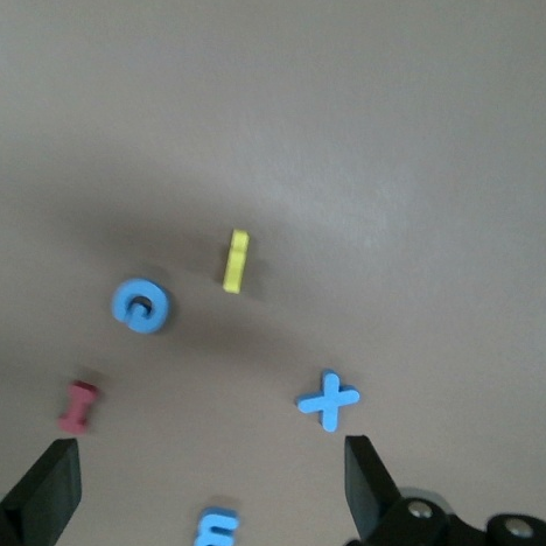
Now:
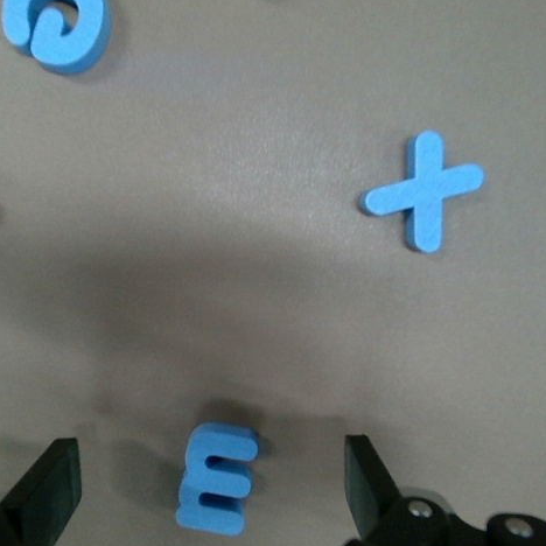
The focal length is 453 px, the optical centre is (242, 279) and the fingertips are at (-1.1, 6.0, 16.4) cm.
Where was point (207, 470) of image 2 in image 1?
[210, 533]
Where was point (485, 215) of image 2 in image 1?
[361, 412]
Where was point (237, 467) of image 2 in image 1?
[227, 532]
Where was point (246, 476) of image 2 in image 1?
[232, 537]
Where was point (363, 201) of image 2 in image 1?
[297, 404]
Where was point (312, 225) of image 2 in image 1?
[269, 412]
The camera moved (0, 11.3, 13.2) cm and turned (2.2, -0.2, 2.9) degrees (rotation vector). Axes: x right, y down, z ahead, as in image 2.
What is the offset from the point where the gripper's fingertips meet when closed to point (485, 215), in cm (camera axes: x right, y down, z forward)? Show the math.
Match in image 1: (361, 412)
Lens distortion: small
Without the rotation = (361, 412) rotated by (-2.2, 0.2, -2.9) degrees = (371, 425)
Disparity in y = 425 − 215 = 210 px
Pixels from centre = 425 − 279 = 146 px
Depth = (focal length × move down − pixels from centre × move ahead) / disparity = (453 × 11.3 − 146 × 13.2) / 210 = (5118.9 − 1927.2) / 210 = 3191.7 / 210 = 15.2 cm
Right of the camera = (x − centre x) × depth / focal length = (485 − 242) × 15.2 / 453 = 8.2 cm
Down from the camera = (y − centre y) × depth / focal length = (215 − 279) × 15.2 / 453 = -2.1 cm
From the fingertips = (right, down, depth) − fingertips = (8.2, -2.1, 15.2) − (-1.1, 6.0, 16.4) = (9.3, -8.1, -1.2) cm
Would the fingertips close on that exact spot? no
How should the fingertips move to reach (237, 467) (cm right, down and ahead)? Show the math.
Match in image 1: (227, 532)
Lens distortion: small
Without the rotation = (227, 532) rotated by (-2.2, 0.2, -2.9) degrees = (242, 556)
Disparity in y = 556 − 467 = 89 px
Pixels from centre = 556 − 279 = 277 px
Depth = (focal length × move down − pixels from centre × move ahead) / disparity = (453 × 11.3 − 277 × 13.2) / 89 = (5118.9 − 3656.4) / 89 = 1462.5 / 89 = 16.4 cm
Right of the camera = (x − centre x) × depth / focal length = (237 − 242) × 16.4 / 453 = -0.2 cm
Down from the camera = (y − centre y) × depth / focal length = (467 − 279) × 16.4 / 453 = 6.8 cm
From the fingertips = (right, down, depth) − fingertips = (-0.2, 6.8, 16.4) − (-1.1, 6.0, 16.4) = (0.9, 0.8, 0.0) cm
Would the fingertips close on that exact spot? yes
